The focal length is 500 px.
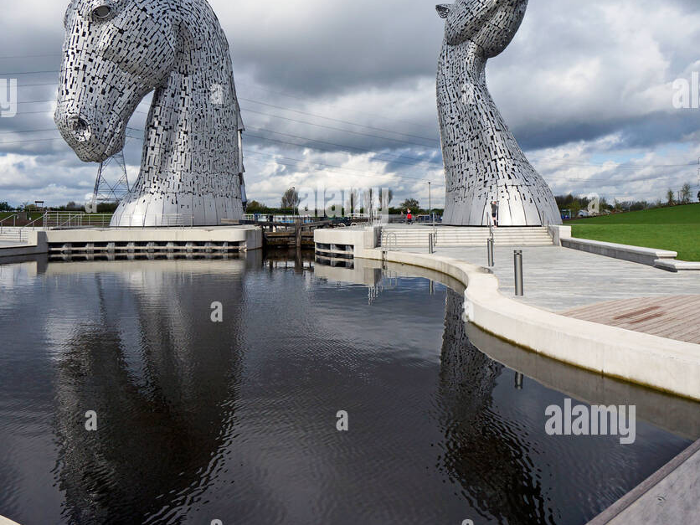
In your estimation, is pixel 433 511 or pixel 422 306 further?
pixel 422 306

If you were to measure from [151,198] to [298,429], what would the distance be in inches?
987

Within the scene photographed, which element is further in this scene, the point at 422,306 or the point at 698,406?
the point at 422,306

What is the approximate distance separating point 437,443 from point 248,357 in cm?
381

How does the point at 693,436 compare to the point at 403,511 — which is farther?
the point at 693,436

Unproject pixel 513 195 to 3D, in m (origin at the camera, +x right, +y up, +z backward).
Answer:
(8.12, 3.35, -24.72)

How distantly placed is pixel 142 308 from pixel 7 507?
8624 mm

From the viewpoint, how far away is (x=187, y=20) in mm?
26240

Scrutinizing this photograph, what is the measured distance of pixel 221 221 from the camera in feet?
101

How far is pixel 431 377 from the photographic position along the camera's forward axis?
22.0 feet

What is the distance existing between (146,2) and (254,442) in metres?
25.3

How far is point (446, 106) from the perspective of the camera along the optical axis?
2687cm

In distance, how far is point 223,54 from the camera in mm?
29756

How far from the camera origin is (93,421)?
210 inches

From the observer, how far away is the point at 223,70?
29.6 metres

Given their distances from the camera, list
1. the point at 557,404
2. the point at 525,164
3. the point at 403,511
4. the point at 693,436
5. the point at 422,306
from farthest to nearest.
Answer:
1. the point at 525,164
2. the point at 422,306
3. the point at 557,404
4. the point at 693,436
5. the point at 403,511

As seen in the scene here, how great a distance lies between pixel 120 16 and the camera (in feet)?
74.0

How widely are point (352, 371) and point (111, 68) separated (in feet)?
73.6

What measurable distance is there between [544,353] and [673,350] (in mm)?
1722

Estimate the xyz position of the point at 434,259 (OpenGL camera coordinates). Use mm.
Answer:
(3062, 111, -18211)

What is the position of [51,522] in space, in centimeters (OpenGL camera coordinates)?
(-214, -186, -363)

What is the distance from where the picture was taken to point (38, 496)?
13.0ft

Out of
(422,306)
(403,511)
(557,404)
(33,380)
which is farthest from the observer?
(422,306)
